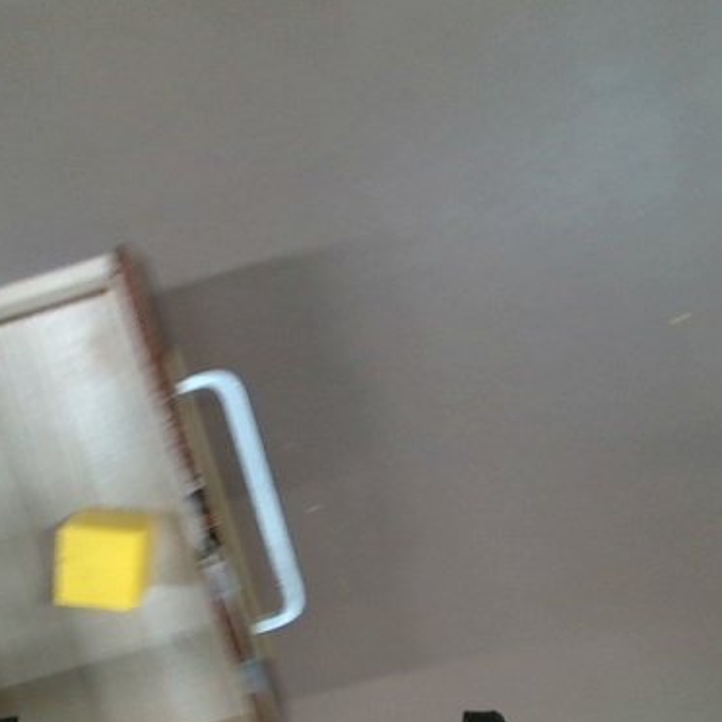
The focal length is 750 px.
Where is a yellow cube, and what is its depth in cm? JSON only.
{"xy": [103, 548], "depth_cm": 44.5}
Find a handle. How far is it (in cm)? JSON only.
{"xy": [224, 385], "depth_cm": 45.2}
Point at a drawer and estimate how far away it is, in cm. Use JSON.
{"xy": [22, 402], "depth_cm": 47.6}
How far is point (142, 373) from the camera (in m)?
0.47
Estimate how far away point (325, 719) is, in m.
0.64
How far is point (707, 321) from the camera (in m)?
0.56
